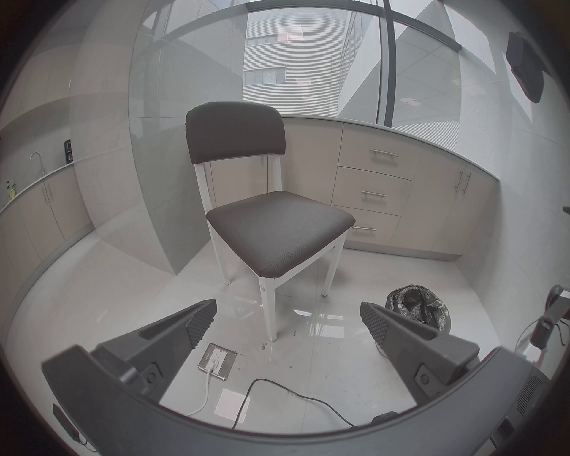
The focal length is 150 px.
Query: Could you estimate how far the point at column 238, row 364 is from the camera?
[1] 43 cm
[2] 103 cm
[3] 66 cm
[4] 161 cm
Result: [1] 43 cm
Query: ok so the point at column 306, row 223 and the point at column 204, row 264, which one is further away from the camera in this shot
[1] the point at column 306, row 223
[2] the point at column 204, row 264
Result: [2] the point at column 204, row 264
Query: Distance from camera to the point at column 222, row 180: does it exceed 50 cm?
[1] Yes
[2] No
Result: [1] Yes
